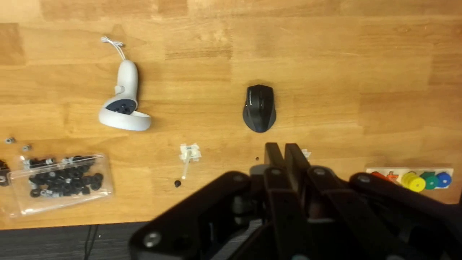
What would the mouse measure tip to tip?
I'd guess 10.2 centimetres.
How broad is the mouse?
I'd put it at 6.9 centimetres.
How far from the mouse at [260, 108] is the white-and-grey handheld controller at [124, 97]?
~27.0 centimetres
